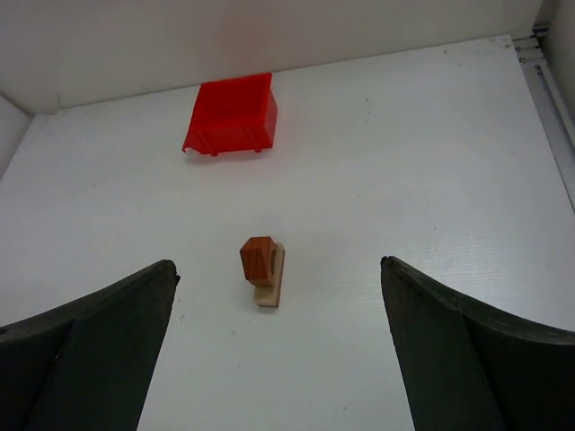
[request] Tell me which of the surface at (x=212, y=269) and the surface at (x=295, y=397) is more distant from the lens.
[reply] The surface at (x=212, y=269).
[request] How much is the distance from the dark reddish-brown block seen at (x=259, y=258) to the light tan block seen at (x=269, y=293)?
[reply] Approximately 6.4 cm.
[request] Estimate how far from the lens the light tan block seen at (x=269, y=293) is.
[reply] Approximately 49.1 cm.
